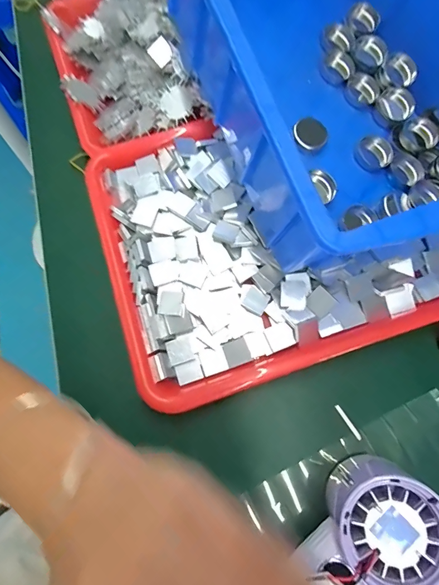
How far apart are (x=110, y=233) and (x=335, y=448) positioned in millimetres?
257

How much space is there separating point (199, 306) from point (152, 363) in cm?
6.0

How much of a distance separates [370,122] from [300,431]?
0.899ft

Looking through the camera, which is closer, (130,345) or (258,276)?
(130,345)

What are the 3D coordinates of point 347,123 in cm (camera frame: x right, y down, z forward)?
(11.5, -15.1, 31.2)

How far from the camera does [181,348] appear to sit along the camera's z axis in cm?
28.8

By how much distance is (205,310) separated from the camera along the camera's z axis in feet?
0.971

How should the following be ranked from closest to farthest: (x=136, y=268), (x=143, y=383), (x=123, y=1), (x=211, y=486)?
1. (x=211, y=486)
2. (x=143, y=383)
3. (x=136, y=268)
4. (x=123, y=1)

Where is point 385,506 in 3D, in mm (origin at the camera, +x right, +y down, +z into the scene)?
(97, 125, 203)

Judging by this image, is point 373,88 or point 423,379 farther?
point 373,88

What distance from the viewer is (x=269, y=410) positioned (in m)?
0.281

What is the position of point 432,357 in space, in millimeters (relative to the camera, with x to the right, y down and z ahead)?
(170, 52, 279)

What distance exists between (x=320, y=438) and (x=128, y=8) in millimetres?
453

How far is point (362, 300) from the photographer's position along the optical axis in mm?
284

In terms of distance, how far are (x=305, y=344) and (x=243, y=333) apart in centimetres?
5.1

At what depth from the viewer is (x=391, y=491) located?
205 millimetres

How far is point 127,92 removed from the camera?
37.6cm

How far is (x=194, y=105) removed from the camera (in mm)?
350

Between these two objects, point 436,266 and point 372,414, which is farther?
point 436,266

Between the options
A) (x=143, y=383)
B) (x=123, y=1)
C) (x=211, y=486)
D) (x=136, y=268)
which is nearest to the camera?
(x=211, y=486)

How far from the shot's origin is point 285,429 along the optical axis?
27.4cm

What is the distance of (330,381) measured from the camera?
285 millimetres

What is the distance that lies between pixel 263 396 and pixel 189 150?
238mm
